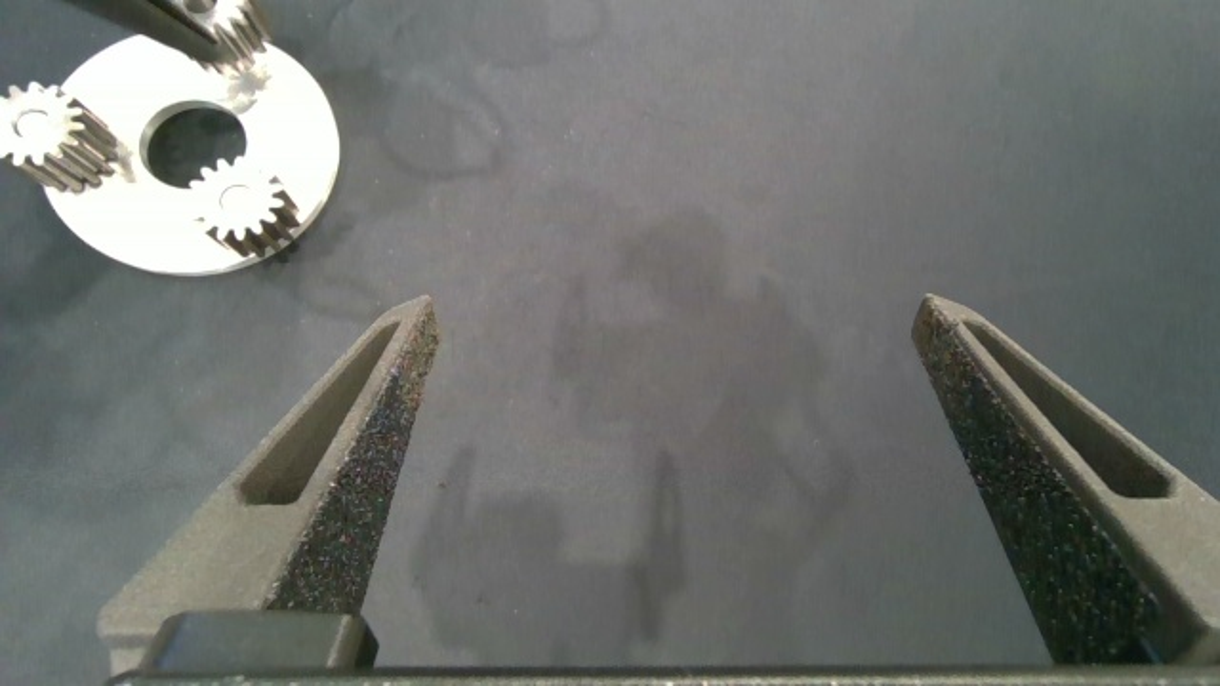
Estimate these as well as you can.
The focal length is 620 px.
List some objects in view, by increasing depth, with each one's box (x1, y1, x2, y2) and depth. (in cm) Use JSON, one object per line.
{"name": "silver metal gear", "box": [0, 82, 118, 192], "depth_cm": 28.2}
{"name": "round metal plate", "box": [48, 36, 339, 276], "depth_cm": 30.3}
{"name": "silver metal gear", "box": [191, 158, 301, 257], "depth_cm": 30.6}

